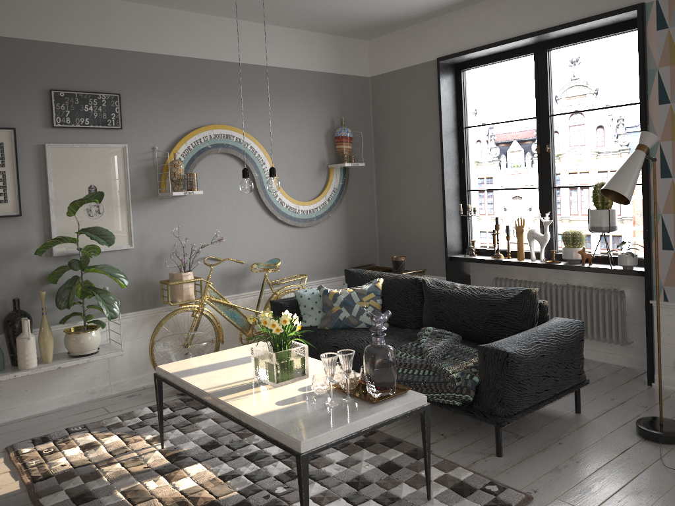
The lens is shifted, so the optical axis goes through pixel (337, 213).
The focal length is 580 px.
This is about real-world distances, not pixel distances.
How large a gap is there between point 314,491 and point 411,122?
3.73 metres

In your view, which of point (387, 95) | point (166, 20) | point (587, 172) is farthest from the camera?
point (587, 172)

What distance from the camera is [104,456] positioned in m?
3.33

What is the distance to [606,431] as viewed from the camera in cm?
336

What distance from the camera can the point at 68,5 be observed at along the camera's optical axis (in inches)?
167

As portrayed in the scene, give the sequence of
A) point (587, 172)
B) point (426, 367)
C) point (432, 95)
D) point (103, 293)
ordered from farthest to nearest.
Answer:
point (587, 172)
point (432, 95)
point (103, 293)
point (426, 367)

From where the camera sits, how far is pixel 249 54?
519cm

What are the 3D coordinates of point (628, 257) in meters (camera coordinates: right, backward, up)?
(2.05, -4.11, -0.32)

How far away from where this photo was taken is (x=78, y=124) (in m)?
4.26

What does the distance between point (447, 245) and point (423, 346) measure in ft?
6.15

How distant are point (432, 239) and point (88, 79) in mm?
3266

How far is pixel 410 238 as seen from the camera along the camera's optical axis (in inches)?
228

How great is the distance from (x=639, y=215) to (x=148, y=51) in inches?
1386

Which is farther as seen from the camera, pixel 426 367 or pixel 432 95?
pixel 432 95

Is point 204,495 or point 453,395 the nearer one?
point 204,495

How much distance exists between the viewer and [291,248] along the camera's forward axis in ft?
18.0

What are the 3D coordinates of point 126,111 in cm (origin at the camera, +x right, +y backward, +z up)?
(-163, -451, 79)

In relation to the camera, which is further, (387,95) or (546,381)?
(387,95)

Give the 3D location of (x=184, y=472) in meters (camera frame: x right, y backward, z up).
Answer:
(-0.80, -3.07, -1.37)

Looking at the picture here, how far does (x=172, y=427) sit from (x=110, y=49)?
2.79m

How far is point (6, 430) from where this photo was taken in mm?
3817

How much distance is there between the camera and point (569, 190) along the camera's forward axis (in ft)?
123

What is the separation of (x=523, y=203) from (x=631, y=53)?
11417mm
